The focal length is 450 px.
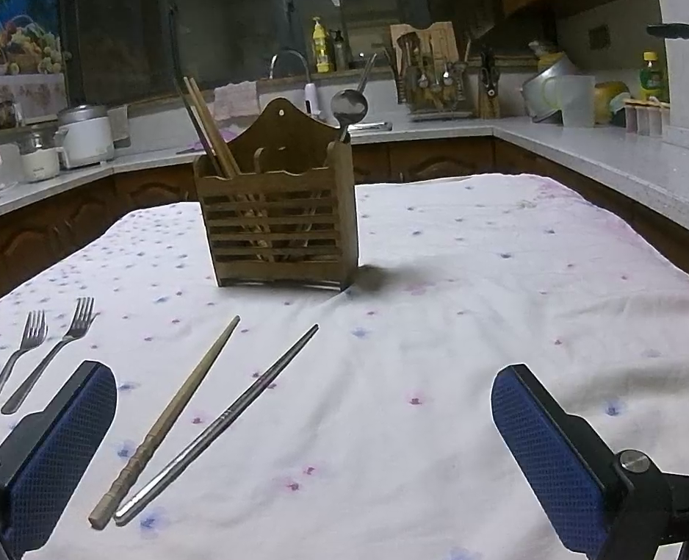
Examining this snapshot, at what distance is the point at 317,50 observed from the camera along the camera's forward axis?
71.96 inches

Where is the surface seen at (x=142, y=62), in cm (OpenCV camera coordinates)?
(-107.8, -116.1, 205.3)

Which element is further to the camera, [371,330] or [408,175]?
[408,175]

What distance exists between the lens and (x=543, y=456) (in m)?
0.085

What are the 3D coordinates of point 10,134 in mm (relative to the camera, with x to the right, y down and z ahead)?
(-1469, -616, 1522)

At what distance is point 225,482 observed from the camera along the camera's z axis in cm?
21.1

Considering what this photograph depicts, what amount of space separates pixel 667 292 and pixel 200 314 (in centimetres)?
42.2

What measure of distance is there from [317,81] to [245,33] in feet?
1.692

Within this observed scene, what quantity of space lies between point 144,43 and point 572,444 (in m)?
2.580

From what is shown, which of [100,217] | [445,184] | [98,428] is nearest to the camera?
[98,428]

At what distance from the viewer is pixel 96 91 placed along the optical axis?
6.932 feet

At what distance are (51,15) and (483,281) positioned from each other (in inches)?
106.11

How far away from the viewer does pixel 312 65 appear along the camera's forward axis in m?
1.941

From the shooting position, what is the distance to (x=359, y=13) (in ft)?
6.169

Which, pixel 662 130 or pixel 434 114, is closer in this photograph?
pixel 662 130

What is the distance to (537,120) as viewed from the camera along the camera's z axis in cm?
139.4

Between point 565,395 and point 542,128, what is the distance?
1.146 metres

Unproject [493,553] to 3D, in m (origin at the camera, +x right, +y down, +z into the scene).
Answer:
(0.064, 0.114, 0.156)

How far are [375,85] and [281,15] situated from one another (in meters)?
0.612

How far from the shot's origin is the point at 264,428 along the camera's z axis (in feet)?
0.827

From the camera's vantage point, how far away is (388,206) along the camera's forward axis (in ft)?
2.279

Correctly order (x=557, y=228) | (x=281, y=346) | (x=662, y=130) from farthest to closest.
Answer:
1. (x=662, y=130)
2. (x=557, y=228)
3. (x=281, y=346)
